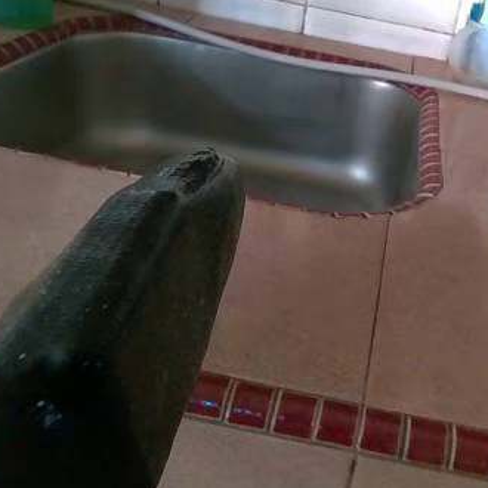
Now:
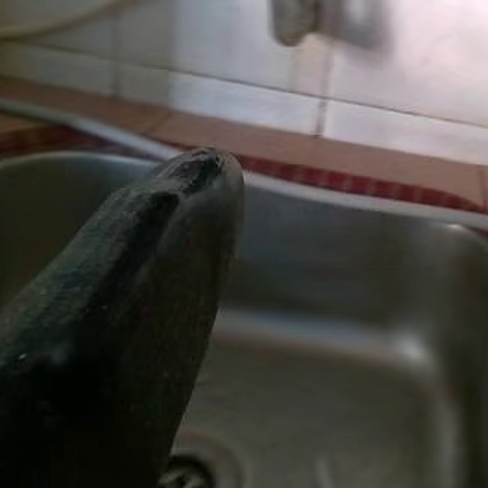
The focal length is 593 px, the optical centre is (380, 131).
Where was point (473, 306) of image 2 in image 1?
[398, 132]
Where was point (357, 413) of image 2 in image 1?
[322, 207]
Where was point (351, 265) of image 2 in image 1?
[321, 113]
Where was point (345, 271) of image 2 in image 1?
[317, 118]
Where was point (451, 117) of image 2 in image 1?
[393, 20]
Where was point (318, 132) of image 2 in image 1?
[301, 30]
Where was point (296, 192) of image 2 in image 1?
[284, 60]
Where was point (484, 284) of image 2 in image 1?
[404, 116]
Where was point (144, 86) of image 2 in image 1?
out of view
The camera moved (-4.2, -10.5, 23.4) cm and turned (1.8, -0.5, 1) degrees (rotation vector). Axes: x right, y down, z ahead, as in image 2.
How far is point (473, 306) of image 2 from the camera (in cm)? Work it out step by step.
In image 1: (398, 132)
Lens distortion: small
Without the rotation = (398, 132) rotated by (-1.8, 0.5, -1) degrees = (403, 150)
Shift in y = 150 − 306 = -156 px
Pixels from centre = 150 − 131 = 19 px
Depth = (focal length × move down − pixels from centre × move ahead) ÷ shift = (593 × (-10.5) − 19 × 23.4) ÷ (-156) = (-6226.5 − 444.6) ÷ (-156) = -6671.1 ÷ (-156) = 42.8 cm
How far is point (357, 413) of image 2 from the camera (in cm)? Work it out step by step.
In image 1: (322, 207)
Lens distortion: small
Without the rotation = (322, 207) rotated by (-1.8, 0.5, -1) degrees = (328, 227)
Shift in y = 227 − 413 = -186 px
Pixels from centre = 227 − 131 = 96 px
Depth = (focal length × move down − pixels from centre × move ahead) ÷ shift = (593 × (-10.5) − 96 × 23.4) ÷ (-186) = (-6226.5 − 2246.4) ÷ (-186) = -8472.9 ÷ (-186) = 45.6 cm
